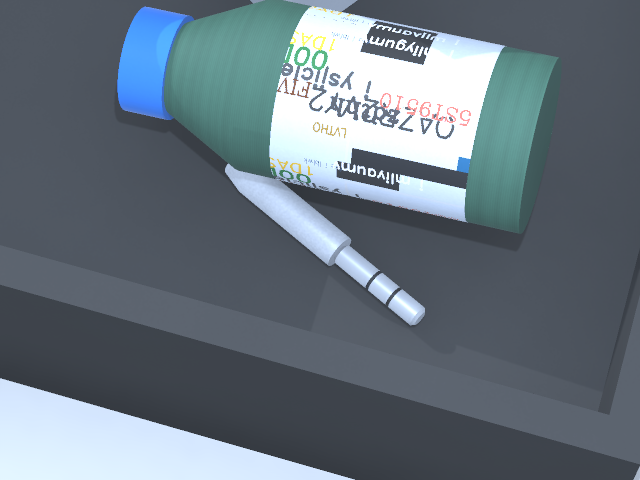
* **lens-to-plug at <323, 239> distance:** 59.6cm
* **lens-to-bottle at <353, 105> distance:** 56.4cm
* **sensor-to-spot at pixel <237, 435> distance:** 57.6cm
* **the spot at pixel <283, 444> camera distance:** 57.1cm
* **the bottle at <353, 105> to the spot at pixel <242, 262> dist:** 6.5cm
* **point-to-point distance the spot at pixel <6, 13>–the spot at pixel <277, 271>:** 11.7cm
